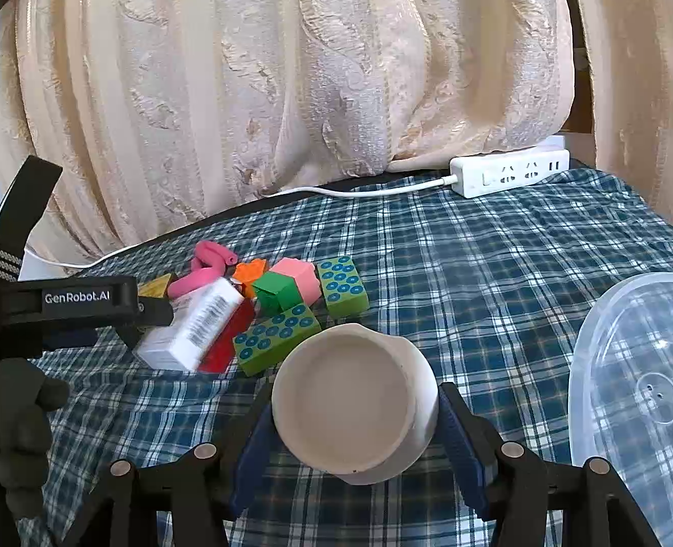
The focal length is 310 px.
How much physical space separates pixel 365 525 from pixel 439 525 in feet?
0.108

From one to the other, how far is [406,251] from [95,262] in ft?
2.284

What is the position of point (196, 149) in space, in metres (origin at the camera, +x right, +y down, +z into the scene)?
(-0.225, -0.202, 0.441)

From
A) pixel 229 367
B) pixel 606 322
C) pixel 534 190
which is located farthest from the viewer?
pixel 534 190

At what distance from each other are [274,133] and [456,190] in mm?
261

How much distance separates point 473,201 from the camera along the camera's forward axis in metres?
0.326

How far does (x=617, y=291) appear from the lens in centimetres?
12.7

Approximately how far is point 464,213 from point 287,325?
0.218 meters

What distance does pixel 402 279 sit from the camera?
0.783 feet

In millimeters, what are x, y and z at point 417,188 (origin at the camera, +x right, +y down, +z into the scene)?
(91, -99, 340)

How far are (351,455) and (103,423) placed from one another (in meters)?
0.231

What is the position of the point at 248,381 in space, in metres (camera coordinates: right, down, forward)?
(-0.059, 0.069, 0.191)

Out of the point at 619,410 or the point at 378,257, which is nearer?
the point at 619,410

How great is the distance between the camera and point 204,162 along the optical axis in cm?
45.3

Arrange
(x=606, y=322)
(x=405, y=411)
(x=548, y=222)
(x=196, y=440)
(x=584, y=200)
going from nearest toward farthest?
(x=405, y=411)
(x=606, y=322)
(x=196, y=440)
(x=548, y=222)
(x=584, y=200)

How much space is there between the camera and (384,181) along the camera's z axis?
42.6 cm

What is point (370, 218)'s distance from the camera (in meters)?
0.343

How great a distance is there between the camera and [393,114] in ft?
1.140

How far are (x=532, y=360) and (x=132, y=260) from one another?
60.4cm

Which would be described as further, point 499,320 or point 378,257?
point 378,257

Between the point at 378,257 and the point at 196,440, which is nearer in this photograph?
the point at 196,440

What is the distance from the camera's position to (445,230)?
285 millimetres

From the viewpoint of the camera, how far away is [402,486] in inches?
4.51
